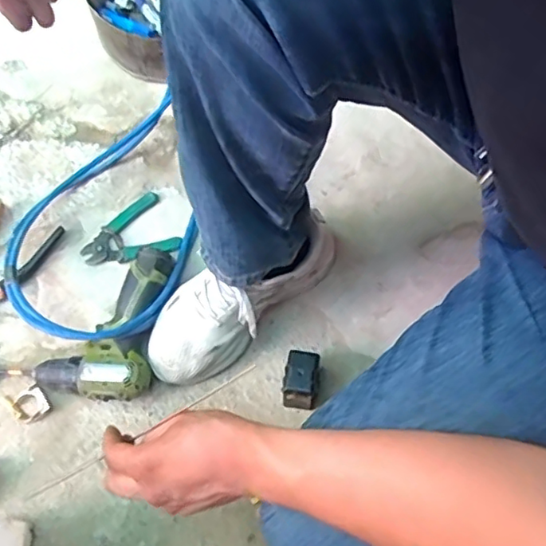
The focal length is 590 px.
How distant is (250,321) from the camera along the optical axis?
68.2 centimetres

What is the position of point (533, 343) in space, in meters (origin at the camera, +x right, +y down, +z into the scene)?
(0.192, 0.052, 0.433)

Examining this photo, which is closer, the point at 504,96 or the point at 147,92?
the point at 504,96

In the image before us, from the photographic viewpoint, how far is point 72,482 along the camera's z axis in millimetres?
685

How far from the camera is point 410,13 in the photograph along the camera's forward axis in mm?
363

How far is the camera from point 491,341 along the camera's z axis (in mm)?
446

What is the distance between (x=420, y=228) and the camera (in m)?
0.819

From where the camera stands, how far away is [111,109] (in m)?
0.885

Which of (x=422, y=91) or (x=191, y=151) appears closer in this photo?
(x=422, y=91)

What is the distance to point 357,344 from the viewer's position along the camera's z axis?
746mm

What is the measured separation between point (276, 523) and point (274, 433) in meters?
0.083

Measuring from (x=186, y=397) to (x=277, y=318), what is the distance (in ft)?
0.502

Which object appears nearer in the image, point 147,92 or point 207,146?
point 207,146

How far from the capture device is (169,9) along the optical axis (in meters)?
0.386

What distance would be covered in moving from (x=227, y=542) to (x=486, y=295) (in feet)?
1.328

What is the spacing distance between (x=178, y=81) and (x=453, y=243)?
492 millimetres

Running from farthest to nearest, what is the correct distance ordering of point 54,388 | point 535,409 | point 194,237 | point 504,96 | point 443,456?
point 194,237
point 54,388
point 535,409
point 443,456
point 504,96

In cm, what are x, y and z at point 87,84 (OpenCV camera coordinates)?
(-27.9, -28.3, 88.4)

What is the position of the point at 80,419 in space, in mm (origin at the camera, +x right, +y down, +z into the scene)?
(-235, 179, 720)

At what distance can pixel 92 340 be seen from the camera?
70.1cm

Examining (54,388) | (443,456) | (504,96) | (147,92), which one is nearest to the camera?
(504,96)

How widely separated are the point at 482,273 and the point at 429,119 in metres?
0.145

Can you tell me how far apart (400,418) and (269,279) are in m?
0.268
